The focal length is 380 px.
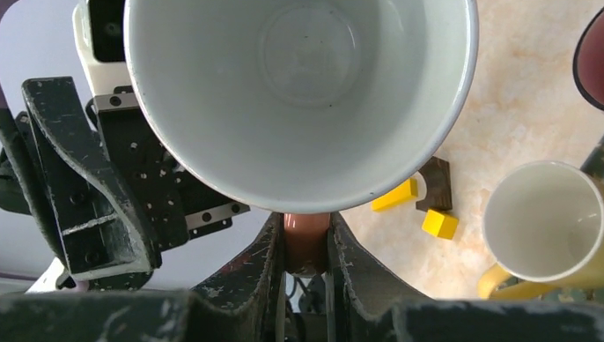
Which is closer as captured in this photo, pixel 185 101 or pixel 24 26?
pixel 185 101

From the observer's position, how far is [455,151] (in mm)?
448

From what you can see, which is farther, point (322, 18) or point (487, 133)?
point (487, 133)

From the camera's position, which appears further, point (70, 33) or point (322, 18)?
point (70, 33)

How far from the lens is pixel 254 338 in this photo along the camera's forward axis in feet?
0.171

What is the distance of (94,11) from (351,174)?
0.196 metres

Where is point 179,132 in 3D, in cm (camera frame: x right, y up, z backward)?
(-3.1, 1.0, -9.9)

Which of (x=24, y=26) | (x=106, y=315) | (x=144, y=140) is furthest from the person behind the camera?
(x=24, y=26)

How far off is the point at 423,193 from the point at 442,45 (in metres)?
0.402

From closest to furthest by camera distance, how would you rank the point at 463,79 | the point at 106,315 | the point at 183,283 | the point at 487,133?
the point at 106,315 < the point at 463,79 < the point at 487,133 < the point at 183,283

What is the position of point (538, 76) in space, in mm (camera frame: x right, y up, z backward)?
(244, 98, -378)

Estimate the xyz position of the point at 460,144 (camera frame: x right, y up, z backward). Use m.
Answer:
(0.189, 0.032, -0.444)

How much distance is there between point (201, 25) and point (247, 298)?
75mm

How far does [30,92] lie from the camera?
0.609ft

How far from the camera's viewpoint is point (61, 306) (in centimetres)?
3.4

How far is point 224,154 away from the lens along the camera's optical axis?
0.104 m

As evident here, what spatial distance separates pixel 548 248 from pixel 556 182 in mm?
66

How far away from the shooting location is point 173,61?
3.98 inches

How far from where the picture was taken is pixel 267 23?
120 millimetres

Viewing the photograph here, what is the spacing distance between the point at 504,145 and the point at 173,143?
0.386 meters

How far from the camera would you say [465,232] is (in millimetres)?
409

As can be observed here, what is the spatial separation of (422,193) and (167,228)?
346mm

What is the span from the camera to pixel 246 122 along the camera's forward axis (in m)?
0.116
